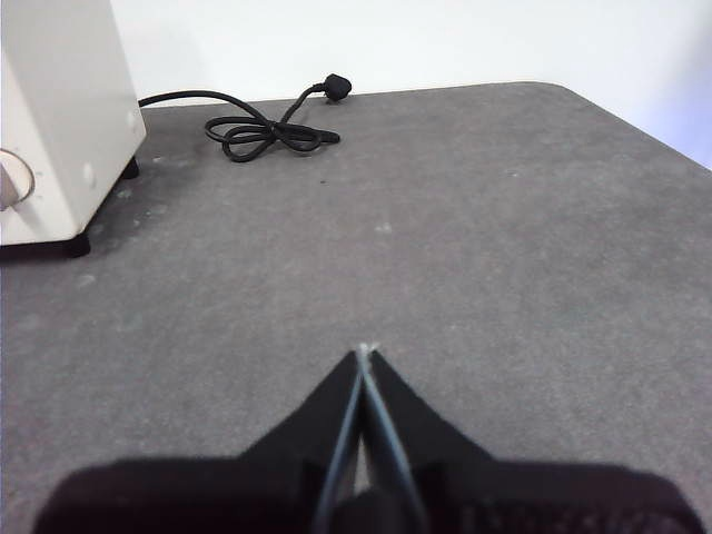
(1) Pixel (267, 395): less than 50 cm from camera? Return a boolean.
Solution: true
